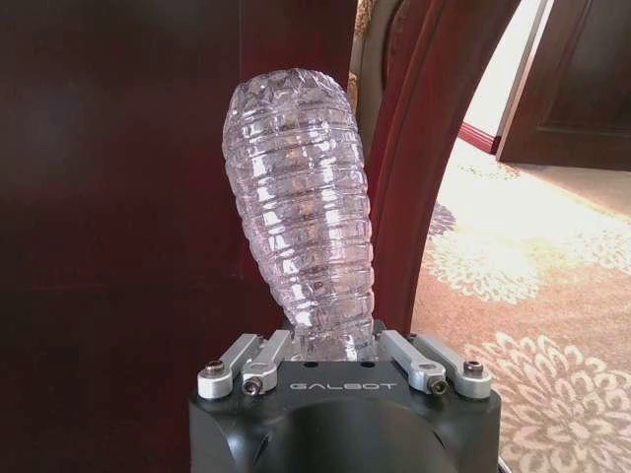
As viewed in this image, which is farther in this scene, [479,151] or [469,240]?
[479,151]

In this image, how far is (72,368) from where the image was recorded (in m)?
0.618

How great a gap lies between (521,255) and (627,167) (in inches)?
50.26

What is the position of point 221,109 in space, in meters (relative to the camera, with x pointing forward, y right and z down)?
(0.655, -0.151, -0.222)

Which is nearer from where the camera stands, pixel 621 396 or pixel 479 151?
pixel 621 396

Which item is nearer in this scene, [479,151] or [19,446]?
[19,446]

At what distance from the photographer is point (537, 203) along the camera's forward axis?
1475 millimetres

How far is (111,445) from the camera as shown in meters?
0.521

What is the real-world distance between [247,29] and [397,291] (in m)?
0.459

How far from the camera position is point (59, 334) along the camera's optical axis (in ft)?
2.210

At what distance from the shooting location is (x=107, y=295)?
2.478 ft

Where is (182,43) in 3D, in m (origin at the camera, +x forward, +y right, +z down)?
(0.585, -0.194, -0.301)

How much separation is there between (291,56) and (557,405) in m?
0.794

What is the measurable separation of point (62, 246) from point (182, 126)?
318 millimetres

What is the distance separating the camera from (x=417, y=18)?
291 mm

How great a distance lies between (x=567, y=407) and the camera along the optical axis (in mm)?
714

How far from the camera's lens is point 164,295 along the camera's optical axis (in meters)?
0.773
